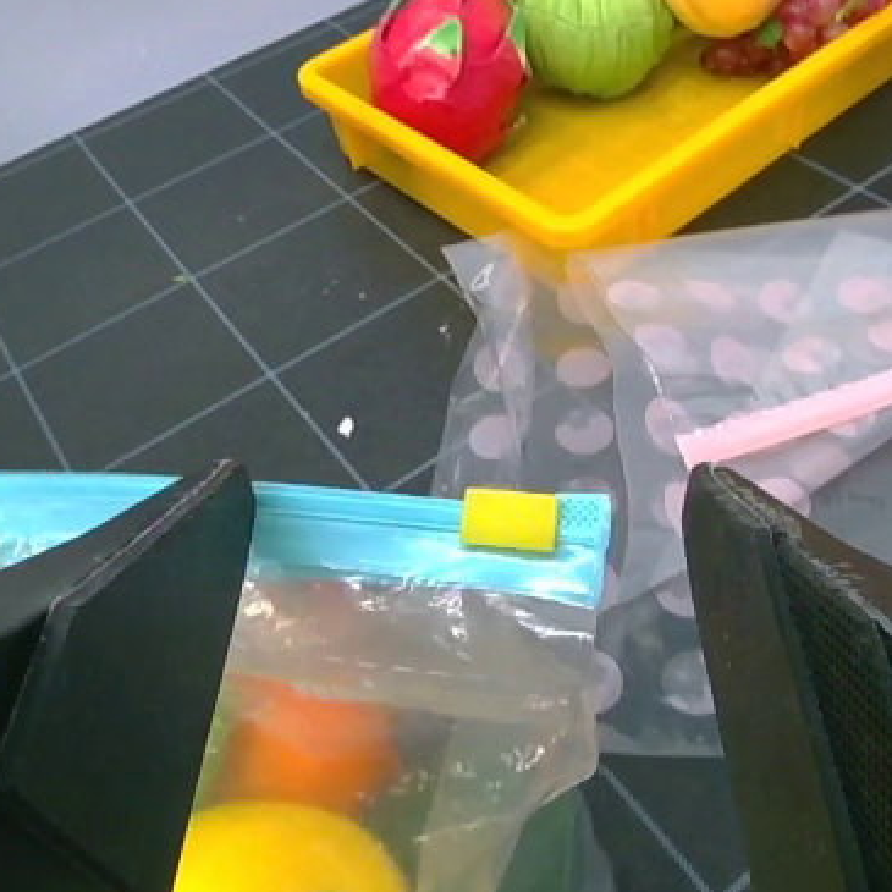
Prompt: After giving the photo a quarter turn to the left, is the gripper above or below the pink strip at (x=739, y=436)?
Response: below

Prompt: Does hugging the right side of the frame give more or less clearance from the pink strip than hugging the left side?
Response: less

